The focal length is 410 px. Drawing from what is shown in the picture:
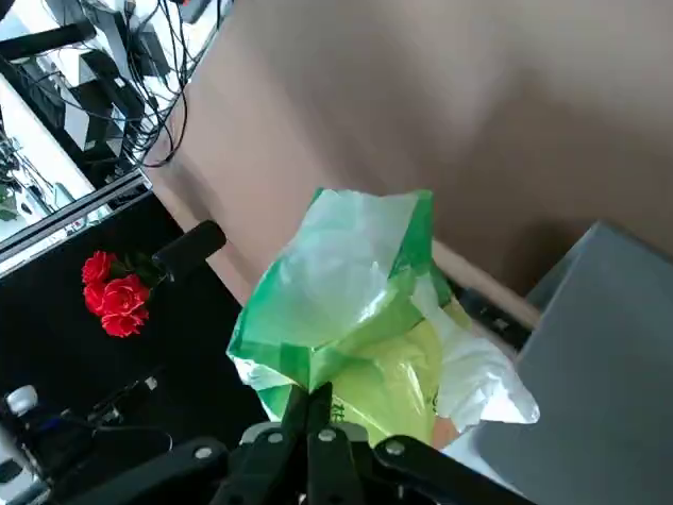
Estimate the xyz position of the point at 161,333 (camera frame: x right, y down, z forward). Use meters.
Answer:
(-0.554, 0.256, 1.294)

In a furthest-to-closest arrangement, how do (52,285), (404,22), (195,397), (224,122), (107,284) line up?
1. (195,397)
2. (52,285)
3. (107,284)
4. (224,122)
5. (404,22)

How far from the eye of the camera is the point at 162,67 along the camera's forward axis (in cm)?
89.7

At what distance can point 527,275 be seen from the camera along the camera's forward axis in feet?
2.021

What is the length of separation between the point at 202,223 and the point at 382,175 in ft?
2.285

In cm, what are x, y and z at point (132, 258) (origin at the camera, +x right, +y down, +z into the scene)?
(-53.5, 1.7, 107.5)

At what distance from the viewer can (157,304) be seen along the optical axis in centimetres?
131.4

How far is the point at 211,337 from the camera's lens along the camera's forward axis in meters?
1.385

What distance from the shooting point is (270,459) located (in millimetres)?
98

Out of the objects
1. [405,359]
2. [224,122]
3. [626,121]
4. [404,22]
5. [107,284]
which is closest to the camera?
[405,359]

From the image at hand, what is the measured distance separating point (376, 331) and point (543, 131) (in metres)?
0.437

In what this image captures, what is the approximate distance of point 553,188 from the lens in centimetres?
51.5

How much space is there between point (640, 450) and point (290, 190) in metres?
0.698

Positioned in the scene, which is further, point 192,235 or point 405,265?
point 192,235

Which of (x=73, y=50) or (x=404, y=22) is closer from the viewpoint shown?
(x=404, y=22)

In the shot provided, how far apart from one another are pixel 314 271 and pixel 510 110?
17.13 inches

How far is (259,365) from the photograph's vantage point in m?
0.145

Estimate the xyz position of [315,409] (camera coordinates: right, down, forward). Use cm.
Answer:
(-0.6, 4.8, 12.5)

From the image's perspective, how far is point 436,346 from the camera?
0.162 m

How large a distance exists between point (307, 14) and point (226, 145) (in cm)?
40.3

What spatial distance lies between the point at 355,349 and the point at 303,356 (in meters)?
0.019

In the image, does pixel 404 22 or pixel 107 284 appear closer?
pixel 404 22

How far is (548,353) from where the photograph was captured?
0.371 metres
